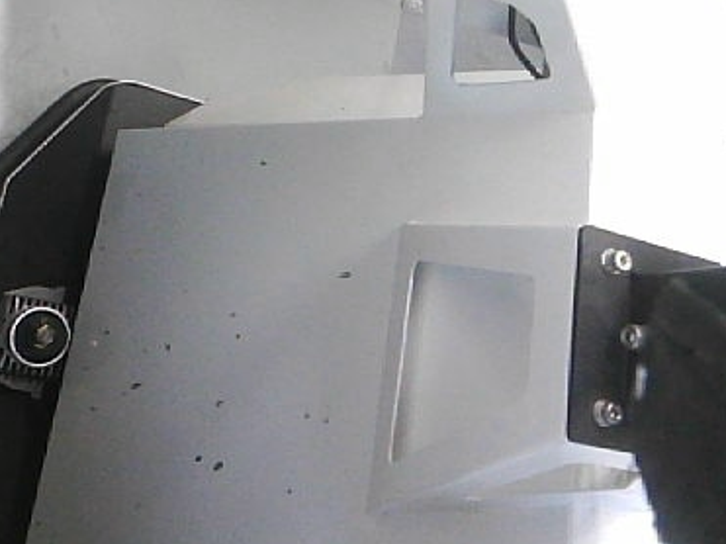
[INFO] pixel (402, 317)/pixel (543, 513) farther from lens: Pixel (402, 317).
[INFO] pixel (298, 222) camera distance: 62.2cm.
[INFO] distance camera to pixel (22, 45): 96.8cm.
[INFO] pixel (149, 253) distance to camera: 74.4cm.
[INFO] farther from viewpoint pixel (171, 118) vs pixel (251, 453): Pixel (171, 118).
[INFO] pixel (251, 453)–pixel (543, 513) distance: 21.9cm.
